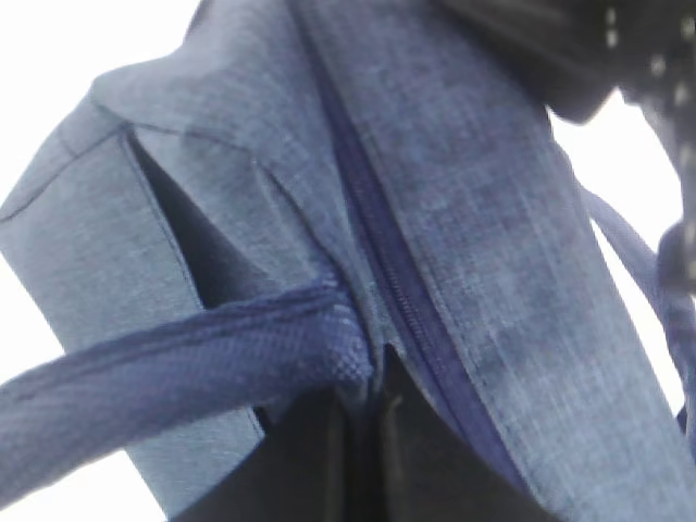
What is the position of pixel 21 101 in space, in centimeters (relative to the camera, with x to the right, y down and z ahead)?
(-13.2, -5.7, 21.7)

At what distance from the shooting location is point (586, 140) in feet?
1.40

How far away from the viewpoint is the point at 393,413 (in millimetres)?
87

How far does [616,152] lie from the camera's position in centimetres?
44.6

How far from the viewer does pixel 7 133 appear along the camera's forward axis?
21.3cm

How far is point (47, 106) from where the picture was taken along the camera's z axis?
0.728 ft

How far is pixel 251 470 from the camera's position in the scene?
0.07m

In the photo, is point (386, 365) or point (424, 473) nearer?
point (424, 473)

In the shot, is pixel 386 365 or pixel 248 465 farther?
pixel 386 365

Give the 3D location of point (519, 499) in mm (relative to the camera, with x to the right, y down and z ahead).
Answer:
(21, 31, 65)

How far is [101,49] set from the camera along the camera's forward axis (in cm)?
23.7

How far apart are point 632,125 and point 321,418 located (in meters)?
0.47

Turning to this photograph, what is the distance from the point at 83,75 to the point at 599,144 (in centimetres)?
37.7

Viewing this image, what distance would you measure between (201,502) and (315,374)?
0.095 ft

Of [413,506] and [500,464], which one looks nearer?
[413,506]

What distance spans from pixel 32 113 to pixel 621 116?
1.408 ft

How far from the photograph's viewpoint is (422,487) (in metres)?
0.07
